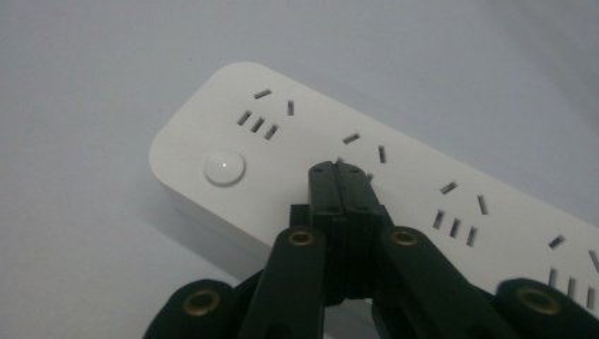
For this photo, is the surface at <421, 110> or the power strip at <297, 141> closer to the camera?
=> the power strip at <297, 141>
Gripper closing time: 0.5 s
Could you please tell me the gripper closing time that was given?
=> The gripper closing time given is 0.5 s.
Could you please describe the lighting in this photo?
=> Rather dim and greyish
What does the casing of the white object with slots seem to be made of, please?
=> It seems to be made of smooth plastic.
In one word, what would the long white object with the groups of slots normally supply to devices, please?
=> Electricity
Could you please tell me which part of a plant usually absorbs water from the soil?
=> The roots
